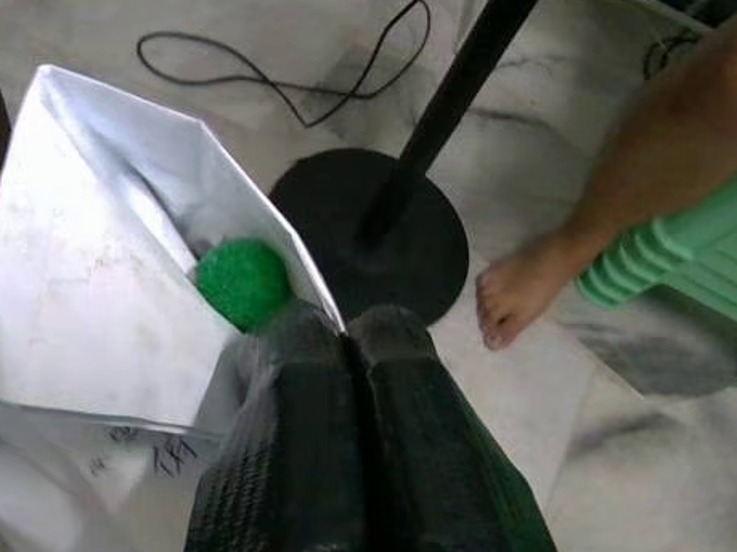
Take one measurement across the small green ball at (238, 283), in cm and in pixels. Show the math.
Real size ≈ 1.5 cm
Edges: (212, 307), (275, 250)
Size in the image = √((275 − 212)² + (307 − 250)²) = 85 px
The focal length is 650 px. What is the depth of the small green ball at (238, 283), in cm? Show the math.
Distance = focal length × real size ÷ size in the image = 650 × 1.5 ÷ 85 = 11.5 cm
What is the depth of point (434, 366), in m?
0.075
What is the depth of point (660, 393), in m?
0.913
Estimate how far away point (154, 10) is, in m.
0.998
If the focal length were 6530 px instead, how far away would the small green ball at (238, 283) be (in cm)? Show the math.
Distance = focal length × real size ÷ size in the image = 6530 × 1.5 ÷ 85 = 115.2 cm
